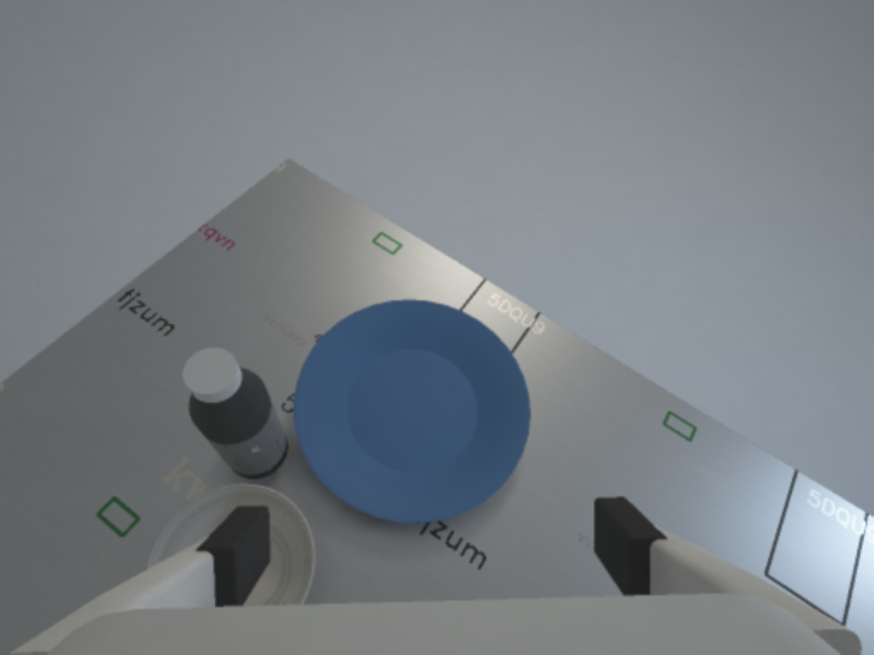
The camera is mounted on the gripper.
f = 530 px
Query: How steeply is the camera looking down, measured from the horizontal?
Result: 60°.
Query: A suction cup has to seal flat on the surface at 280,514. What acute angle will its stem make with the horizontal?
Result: 32°.
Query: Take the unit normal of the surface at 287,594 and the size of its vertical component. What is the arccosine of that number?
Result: 53°.
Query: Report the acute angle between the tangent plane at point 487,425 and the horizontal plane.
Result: 22°.
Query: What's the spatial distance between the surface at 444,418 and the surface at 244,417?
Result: 18.9 cm.
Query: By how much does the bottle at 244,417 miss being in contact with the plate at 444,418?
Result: 0.9 cm.
